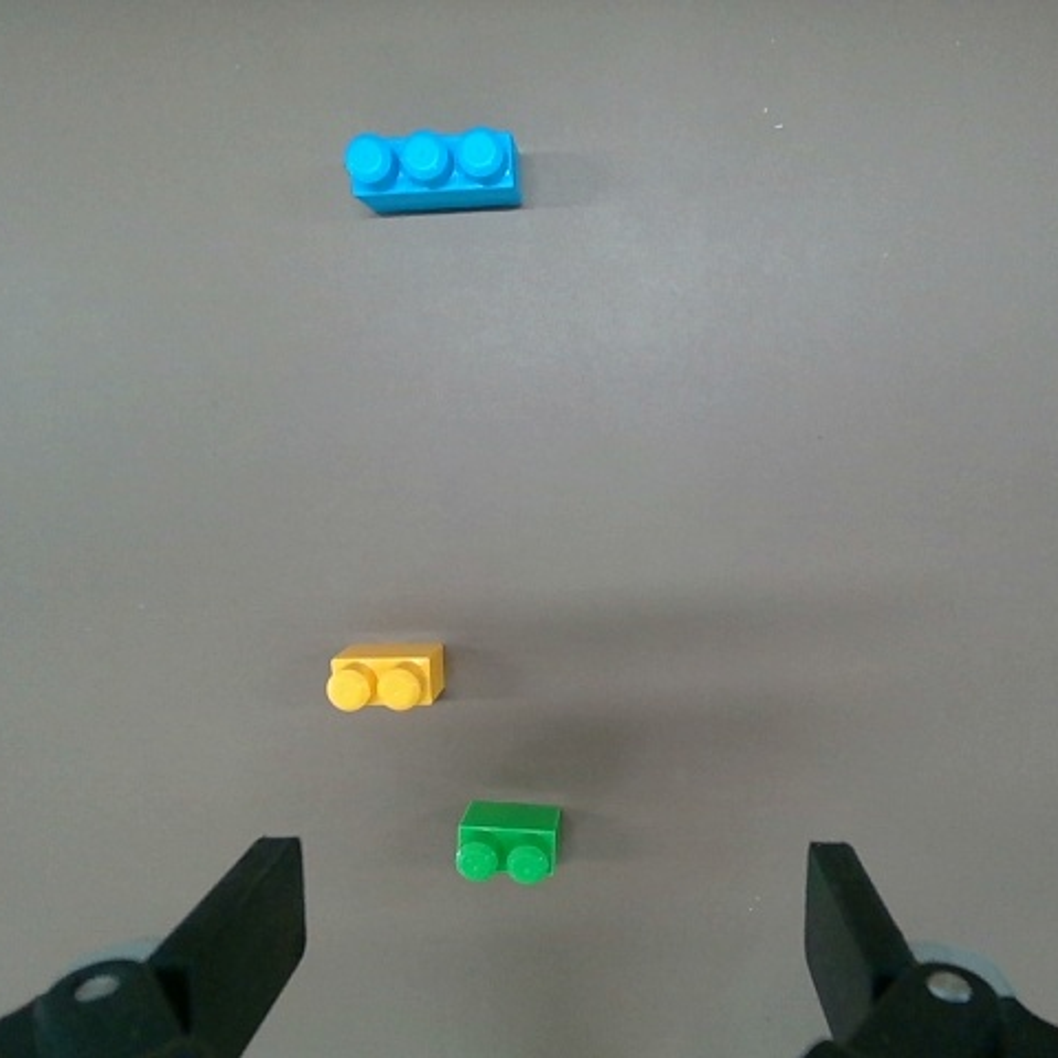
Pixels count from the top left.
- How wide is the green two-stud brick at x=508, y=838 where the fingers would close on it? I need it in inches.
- about 1.8in
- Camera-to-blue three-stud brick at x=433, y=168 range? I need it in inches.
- about 18.8in
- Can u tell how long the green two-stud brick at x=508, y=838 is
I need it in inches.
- about 2.6in
